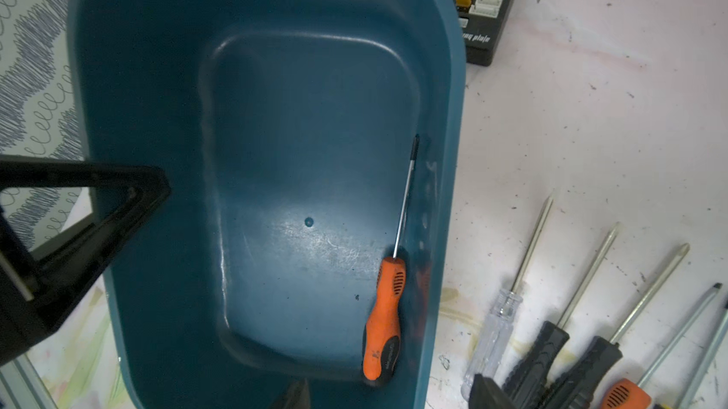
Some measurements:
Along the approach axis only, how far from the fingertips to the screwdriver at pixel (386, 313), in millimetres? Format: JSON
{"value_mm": 85}
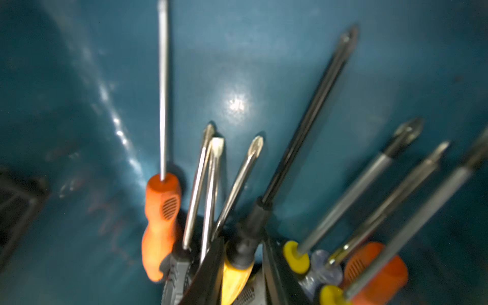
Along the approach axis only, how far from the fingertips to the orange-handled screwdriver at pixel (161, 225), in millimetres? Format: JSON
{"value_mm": 7}
